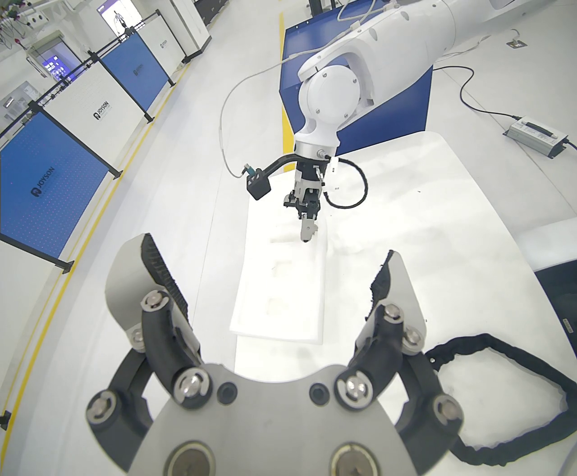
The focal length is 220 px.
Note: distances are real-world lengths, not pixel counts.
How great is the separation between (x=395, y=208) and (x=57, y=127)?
12.064ft

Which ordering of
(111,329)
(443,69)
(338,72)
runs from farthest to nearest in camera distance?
(443,69) → (111,329) → (338,72)

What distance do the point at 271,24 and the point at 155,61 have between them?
246.8 cm

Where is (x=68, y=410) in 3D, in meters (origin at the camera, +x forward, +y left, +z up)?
(1.320, 1.431, -1.160)

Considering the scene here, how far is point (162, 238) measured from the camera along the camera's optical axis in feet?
6.164

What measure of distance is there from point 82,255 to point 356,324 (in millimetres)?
2978

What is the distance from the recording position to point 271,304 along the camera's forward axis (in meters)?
0.479

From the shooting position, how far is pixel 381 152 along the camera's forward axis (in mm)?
633

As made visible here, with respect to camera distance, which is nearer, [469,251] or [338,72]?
[338,72]

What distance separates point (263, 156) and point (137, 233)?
4.658 ft

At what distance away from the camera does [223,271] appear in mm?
1431

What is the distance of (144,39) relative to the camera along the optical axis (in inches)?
154.16

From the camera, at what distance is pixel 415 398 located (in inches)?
2.74

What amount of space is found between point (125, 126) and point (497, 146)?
452.4 cm

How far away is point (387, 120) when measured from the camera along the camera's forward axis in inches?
25.51

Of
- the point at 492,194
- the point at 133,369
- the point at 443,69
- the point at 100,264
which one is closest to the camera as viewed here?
the point at 133,369

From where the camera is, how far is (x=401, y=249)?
46.8 cm

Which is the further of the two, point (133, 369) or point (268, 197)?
point (268, 197)

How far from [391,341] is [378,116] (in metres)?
0.751

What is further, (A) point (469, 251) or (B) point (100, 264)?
(B) point (100, 264)

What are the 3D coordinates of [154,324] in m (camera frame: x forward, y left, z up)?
(0.075, 0.043, -0.029)

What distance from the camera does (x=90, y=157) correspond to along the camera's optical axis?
271.4 centimetres

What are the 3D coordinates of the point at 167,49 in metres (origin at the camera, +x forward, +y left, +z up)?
(4.499, 2.410, 4.267)
